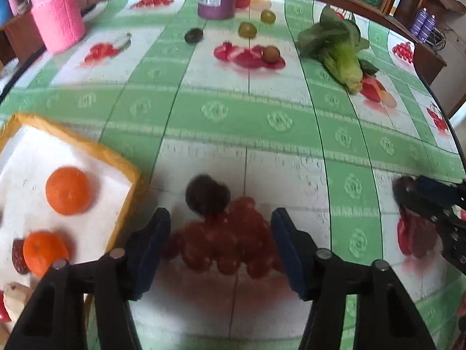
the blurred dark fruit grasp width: 2.7 cm.
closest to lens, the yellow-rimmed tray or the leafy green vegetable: The yellow-rimmed tray.
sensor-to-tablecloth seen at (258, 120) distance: 18.0 cm.
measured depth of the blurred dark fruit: 12.2 cm.
